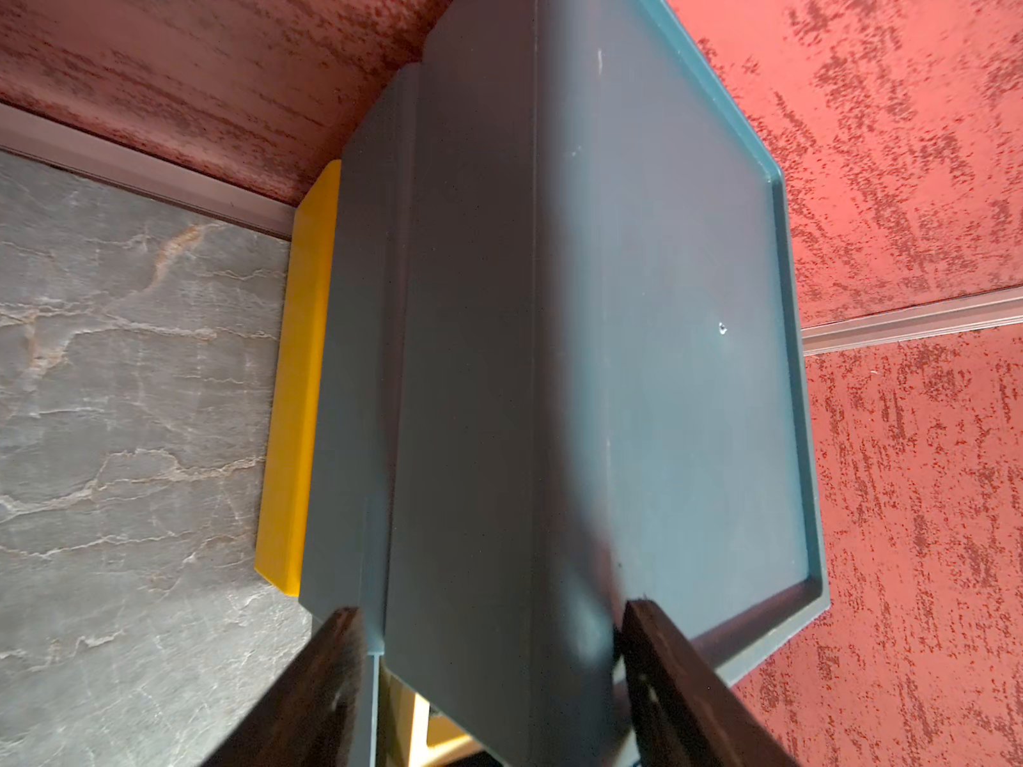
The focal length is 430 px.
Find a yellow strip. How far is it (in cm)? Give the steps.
Pixel: (304, 317)
Opposite edges: (276, 586), (317, 179)
Size in pixels = sqrt((317 - 276)**2 + (586 - 179)**2) = 409 px
Real size ~ 19.7 cm
Depth = focal length * real size / size in pixels = 430 * 19.7 / 409 = 20.7 cm
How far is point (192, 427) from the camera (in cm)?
23.1
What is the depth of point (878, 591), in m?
0.56
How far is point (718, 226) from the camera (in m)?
0.17
